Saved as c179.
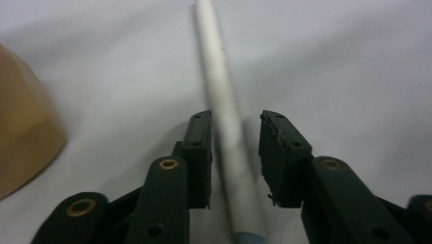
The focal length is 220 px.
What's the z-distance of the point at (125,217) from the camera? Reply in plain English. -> The scene depth at the point at (125,217) is 6.4 cm.
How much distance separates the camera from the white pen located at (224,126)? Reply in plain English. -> Measured from the camera, the white pen located at (224,126) is 10.1 cm away.
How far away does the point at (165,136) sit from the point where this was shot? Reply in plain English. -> In this image, the depth of the point at (165,136) is roughly 11.1 cm.
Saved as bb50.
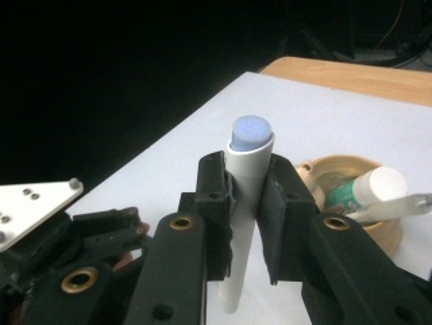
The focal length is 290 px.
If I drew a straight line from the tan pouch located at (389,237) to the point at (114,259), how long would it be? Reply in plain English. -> The distance from the tan pouch located at (389,237) to the point at (114,259) is 20.3 cm.
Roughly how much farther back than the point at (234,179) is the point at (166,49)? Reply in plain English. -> Relative to the point at (234,179), the point at (166,49) is further back by 88.7 cm.
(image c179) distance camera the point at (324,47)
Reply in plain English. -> Relative to the camera, the point at (324,47) sits at a depth of 14.3 cm.
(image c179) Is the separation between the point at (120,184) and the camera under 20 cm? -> yep
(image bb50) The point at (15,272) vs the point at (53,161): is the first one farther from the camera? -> nope
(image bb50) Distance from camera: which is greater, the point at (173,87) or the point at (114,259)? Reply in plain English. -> Ranking the point at (173,87) and the point at (114,259) by depth, the farther comes out as the point at (173,87).
